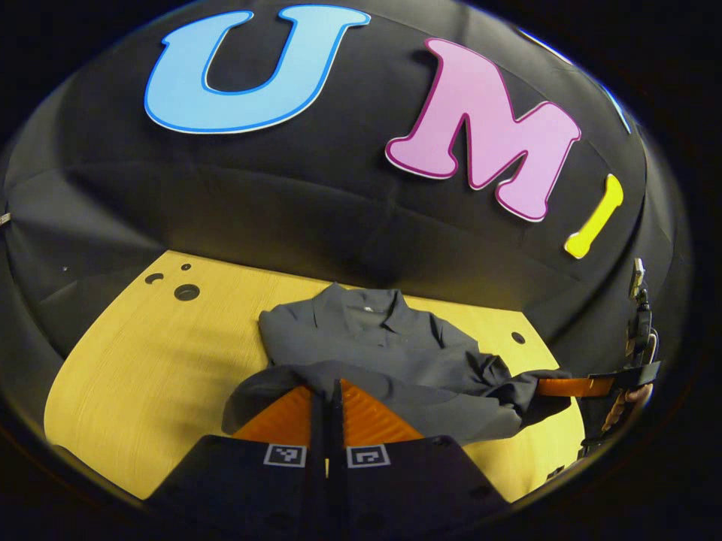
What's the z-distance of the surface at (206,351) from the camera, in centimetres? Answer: 30.0
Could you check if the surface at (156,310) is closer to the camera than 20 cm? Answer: no
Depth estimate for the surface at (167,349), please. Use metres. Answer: 0.269
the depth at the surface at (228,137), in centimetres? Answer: 25.5
